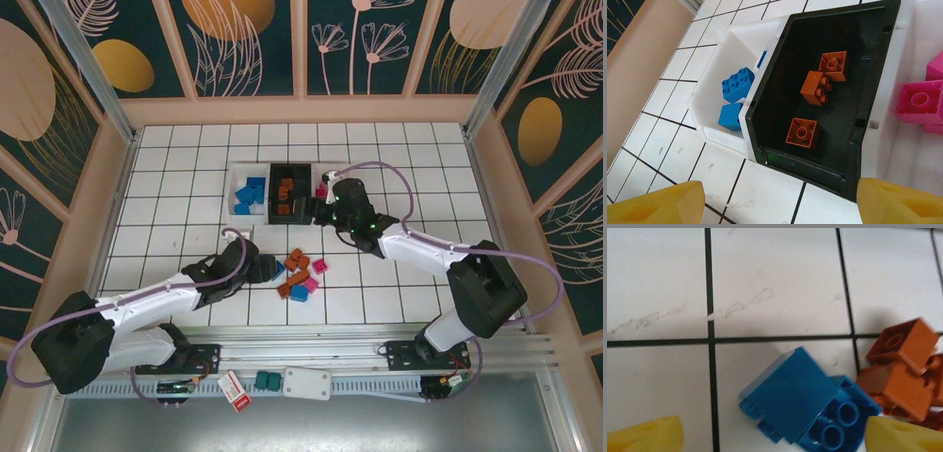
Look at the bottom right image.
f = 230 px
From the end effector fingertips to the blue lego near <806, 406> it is 1 in.
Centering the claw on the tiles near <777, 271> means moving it 0 in right and 2 in up.
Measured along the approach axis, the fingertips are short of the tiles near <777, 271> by 4 in.
